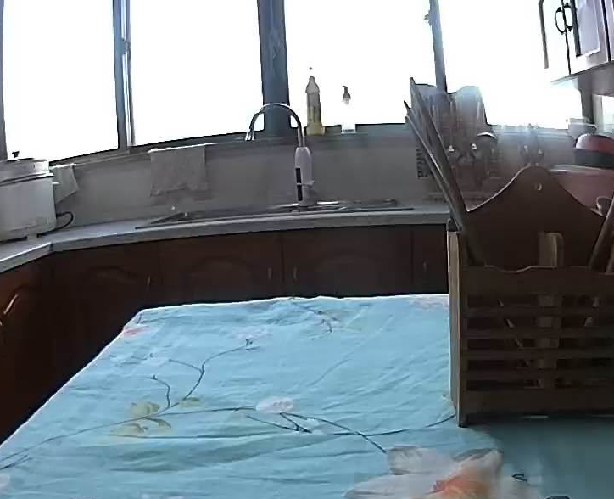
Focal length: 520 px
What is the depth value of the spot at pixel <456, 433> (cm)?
34.5 centimeters
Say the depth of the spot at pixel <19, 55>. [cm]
212.0 centimeters
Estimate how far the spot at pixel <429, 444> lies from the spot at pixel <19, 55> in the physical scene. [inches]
100.4 inches
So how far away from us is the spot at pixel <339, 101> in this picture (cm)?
200.7 centimeters
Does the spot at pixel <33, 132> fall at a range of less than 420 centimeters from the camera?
yep
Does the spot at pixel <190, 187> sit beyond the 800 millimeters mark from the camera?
yep
